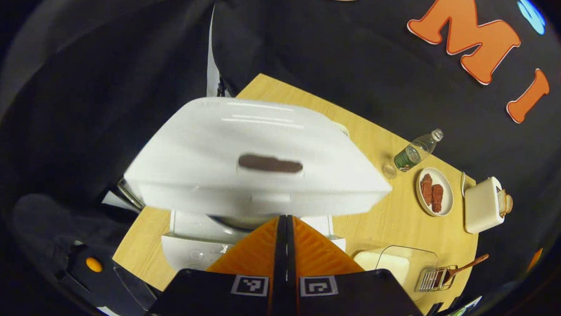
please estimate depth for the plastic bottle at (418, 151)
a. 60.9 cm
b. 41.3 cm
b. 41.3 cm
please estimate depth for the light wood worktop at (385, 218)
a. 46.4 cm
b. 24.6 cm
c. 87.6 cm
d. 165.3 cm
a. 46.4 cm
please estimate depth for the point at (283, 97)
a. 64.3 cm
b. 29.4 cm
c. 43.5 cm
a. 64.3 cm
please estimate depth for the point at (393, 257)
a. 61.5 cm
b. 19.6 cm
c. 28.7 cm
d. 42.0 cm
d. 42.0 cm
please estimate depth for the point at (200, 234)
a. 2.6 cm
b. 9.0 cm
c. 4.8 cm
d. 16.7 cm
d. 16.7 cm
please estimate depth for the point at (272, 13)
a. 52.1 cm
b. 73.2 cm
a. 52.1 cm
